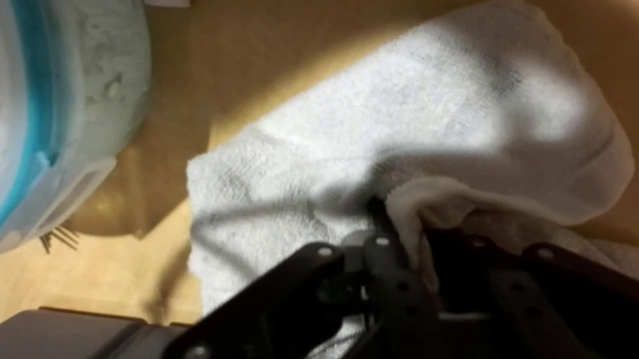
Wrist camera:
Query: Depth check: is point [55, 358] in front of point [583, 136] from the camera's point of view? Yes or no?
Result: no
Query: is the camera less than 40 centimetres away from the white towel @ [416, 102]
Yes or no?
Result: yes
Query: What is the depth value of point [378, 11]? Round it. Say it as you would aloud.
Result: seventeen centimetres
